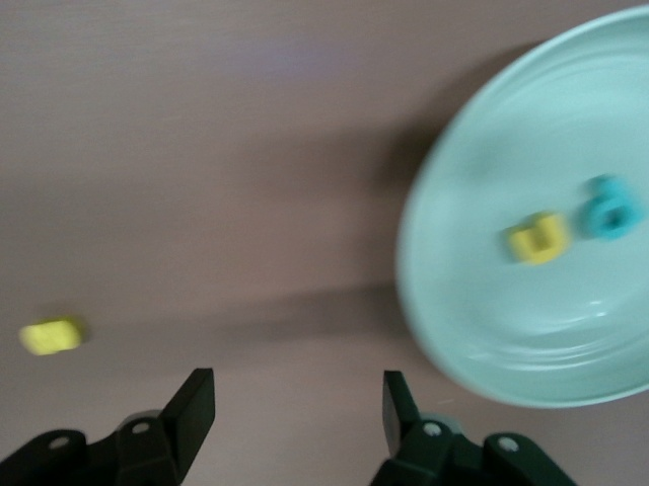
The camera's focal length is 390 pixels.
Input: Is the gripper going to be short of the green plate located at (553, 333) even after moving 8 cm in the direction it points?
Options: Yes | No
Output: No
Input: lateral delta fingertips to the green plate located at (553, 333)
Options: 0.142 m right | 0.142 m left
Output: 0.142 m right
